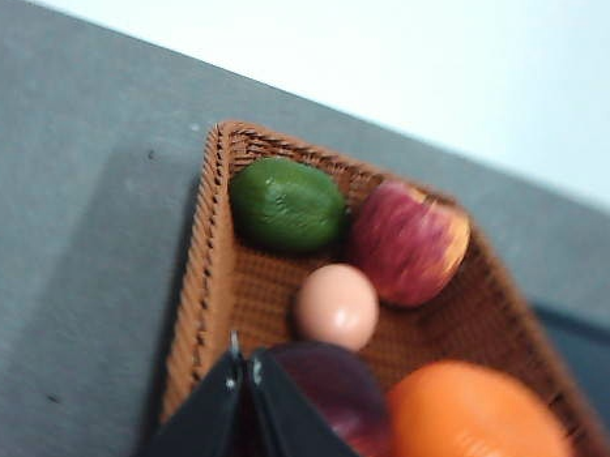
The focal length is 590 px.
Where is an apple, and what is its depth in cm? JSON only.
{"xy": [409, 238], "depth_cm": 35.0}
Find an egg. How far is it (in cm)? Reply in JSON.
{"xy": [336, 303], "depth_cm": 30.2}
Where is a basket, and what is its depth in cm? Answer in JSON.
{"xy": [240, 287], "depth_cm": 34.5}
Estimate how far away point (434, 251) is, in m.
0.35
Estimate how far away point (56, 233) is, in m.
0.34
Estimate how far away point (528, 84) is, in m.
0.74
